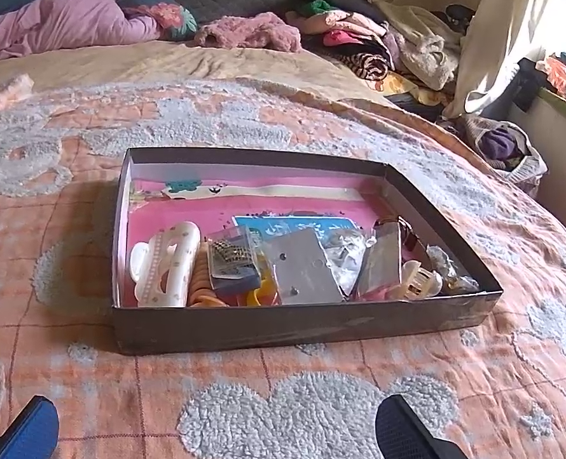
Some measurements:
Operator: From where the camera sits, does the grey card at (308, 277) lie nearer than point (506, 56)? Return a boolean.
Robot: true
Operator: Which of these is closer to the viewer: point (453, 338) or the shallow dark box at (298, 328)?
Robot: the shallow dark box at (298, 328)
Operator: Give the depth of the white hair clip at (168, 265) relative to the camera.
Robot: 23.9 centimetres
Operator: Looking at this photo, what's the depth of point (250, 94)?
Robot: 77.6 centimetres
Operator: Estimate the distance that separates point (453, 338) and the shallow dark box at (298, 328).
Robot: 14.5 centimetres
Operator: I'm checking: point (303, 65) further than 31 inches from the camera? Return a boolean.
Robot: true
